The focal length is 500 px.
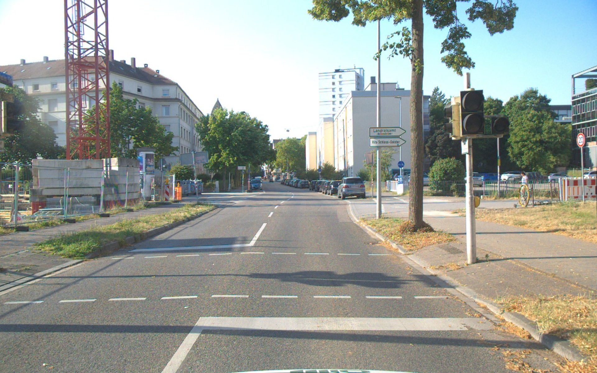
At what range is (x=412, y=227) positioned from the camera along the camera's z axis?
12987 millimetres

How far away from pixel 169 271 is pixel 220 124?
5988cm

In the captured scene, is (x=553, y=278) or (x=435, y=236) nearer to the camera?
(x=553, y=278)

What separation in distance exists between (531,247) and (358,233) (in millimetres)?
5677

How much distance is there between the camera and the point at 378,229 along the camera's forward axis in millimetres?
14852

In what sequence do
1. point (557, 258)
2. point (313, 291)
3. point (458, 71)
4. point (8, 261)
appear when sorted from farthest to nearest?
point (458, 71), point (8, 261), point (557, 258), point (313, 291)

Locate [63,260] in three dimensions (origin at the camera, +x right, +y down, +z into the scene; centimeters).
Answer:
(-496, 153, 1038)

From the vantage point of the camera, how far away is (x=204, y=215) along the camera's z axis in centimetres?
2388

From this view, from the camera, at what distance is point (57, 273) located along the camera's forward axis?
9295 millimetres

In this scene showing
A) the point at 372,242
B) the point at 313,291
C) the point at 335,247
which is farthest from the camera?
the point at 372,242

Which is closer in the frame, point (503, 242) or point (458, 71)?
point (503, 242)

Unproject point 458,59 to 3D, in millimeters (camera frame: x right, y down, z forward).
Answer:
(4315, -3283, 13975)

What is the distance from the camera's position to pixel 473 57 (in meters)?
13.9

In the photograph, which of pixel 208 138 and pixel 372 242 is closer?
pixel 372 242

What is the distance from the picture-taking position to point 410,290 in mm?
7160

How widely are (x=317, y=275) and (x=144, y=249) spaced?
18.7 feet

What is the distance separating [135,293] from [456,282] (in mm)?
4773

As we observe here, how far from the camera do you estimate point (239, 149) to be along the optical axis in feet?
224

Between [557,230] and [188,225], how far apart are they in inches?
481

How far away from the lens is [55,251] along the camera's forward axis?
36.4ft

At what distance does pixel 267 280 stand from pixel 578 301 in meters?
4.25

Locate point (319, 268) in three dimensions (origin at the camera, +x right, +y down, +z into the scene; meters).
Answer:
(0.29, 1.45, 9.00)

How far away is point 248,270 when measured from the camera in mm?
8632
